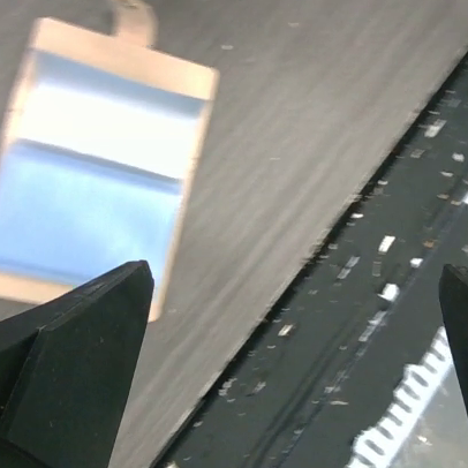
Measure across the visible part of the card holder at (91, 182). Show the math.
Physical size ≈ 10.6 cm
Edge pixels: (1, 132), (191, 179)
Apparent size = sqrt((191 - 1)^2 + (179 - 132)^2) = 196 px
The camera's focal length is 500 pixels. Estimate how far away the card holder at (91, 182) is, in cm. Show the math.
Depth = focal length * physical size / apparent size = 500 * 10.6 / 196 = 27.0 cm
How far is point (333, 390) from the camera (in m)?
0.33
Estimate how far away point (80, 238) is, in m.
0.28
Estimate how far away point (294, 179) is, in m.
0.33
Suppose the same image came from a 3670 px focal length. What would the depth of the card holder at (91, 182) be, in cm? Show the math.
Depth = focal length * physical size / apparent size = 3670 * 10.6 / 196 = 198.5 cm
